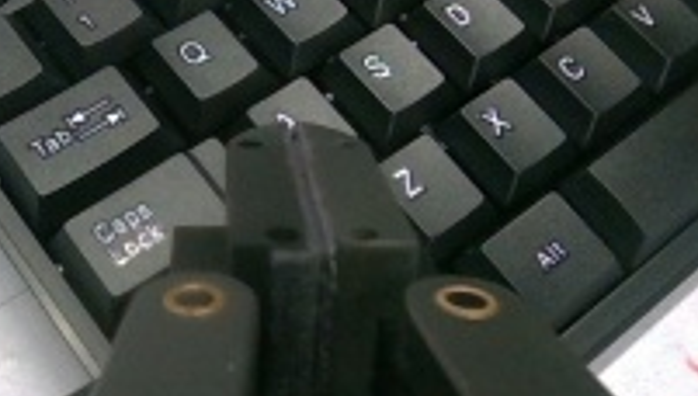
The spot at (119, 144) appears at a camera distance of 0.110 m.
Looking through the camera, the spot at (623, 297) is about 0.121 m away.
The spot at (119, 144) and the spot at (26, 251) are 0.021 m apart.
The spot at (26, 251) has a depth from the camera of 0.103 m.
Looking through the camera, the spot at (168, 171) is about 0.110 m away.
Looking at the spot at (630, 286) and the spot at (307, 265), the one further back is the spot at (630, 286).
